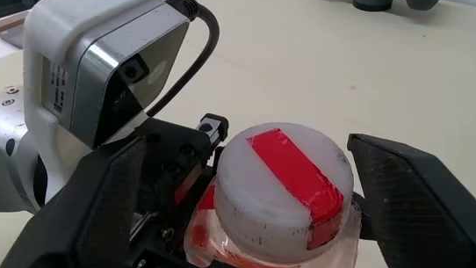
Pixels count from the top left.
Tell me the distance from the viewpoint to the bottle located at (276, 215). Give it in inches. 3
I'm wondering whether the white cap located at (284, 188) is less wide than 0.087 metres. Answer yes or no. Yes.
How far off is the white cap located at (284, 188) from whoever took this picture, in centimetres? 9
